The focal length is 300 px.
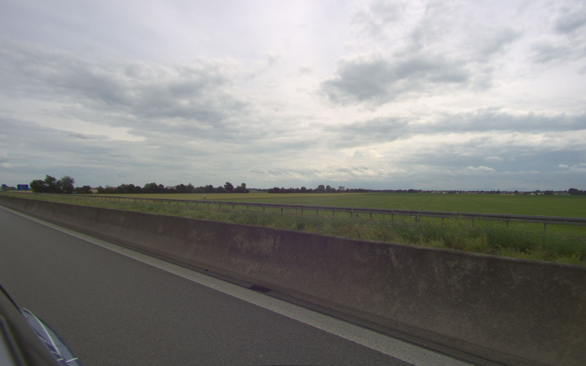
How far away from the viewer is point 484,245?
11.0ft

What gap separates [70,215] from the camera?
12.3m

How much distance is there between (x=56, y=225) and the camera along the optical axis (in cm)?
1234

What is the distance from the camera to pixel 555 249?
3.05 meters

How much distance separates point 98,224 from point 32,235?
2.22m

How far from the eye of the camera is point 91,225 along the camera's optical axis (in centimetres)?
1009

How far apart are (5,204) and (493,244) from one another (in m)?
35.6

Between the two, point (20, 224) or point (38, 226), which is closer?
point (38, 226)

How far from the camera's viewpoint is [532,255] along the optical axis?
289cm

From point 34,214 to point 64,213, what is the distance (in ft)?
18.5

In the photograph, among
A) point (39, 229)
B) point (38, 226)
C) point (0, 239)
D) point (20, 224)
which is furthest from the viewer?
point (20, 224)

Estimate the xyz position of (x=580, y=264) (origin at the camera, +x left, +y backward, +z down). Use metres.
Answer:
(-2.35, -2.45, 0.65)

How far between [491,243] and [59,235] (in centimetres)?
1147

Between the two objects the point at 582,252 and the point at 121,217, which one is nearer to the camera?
the point at 582,252

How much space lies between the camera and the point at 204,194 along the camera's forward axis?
97.2ft

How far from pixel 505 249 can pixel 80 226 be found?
12.2 meters

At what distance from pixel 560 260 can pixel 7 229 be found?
51.0 feet

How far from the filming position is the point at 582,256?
9.51ft

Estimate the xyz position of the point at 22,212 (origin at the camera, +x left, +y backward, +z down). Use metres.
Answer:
(17.06, -19.53, 1.89)

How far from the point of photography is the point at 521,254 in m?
2.94

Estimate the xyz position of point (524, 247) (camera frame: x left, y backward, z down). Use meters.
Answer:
(-2.53, -3.26, 0.68)

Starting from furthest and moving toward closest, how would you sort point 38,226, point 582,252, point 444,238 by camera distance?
point 38,226 → point 444,238 → point 582,252

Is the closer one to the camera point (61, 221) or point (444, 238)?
point (444, 238)
